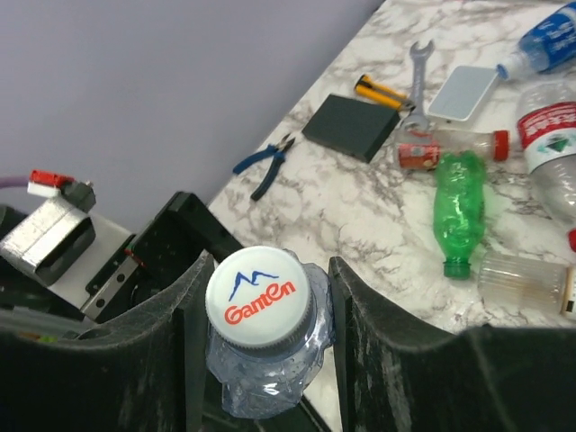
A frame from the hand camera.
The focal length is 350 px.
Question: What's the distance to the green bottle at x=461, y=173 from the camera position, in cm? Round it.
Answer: 44cm

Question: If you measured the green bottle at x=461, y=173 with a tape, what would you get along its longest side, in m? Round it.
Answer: 0.16m

